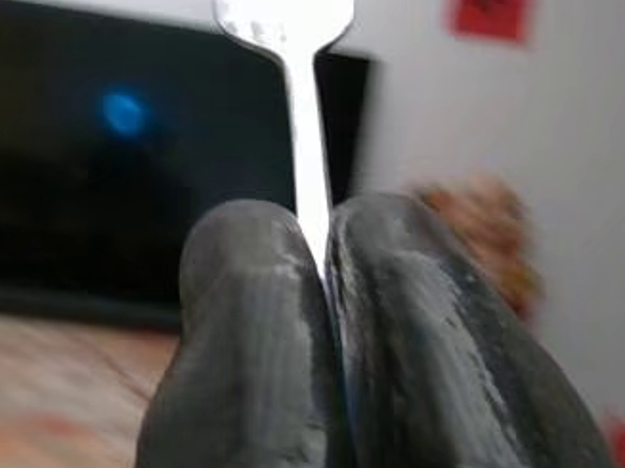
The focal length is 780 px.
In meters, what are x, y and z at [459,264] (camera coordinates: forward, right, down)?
(0.077, 0.014, 0.003)

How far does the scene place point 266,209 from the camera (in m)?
0.09

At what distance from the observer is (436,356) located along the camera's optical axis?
6.4cm

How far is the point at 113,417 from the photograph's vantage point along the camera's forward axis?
709 mm

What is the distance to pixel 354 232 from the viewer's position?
8.4 cm

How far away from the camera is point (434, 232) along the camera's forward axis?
0.08 m

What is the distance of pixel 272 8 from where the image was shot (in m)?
0.12

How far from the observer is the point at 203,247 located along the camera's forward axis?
89 millimetres

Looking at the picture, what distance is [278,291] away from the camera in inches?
2.93

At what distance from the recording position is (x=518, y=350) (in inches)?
2.64
